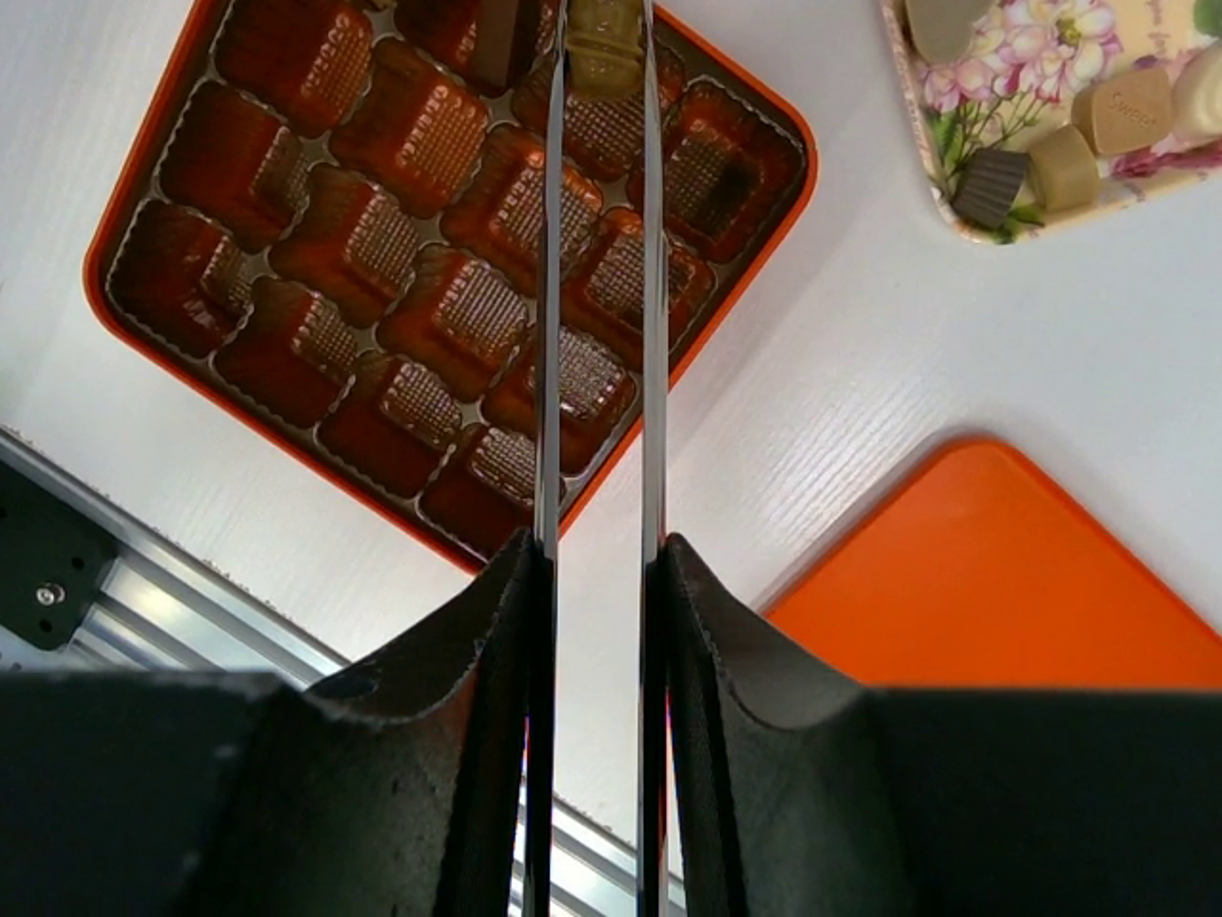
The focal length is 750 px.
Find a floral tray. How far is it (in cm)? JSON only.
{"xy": [1037, 52], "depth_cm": 24.5}
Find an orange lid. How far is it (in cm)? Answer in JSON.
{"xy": [978, 581], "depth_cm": 29.9}
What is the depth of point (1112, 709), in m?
0.034
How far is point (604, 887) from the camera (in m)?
0.366
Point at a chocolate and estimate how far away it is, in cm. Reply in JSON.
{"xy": [995, 172], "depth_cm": 24.3}
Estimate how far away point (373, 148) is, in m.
0.258
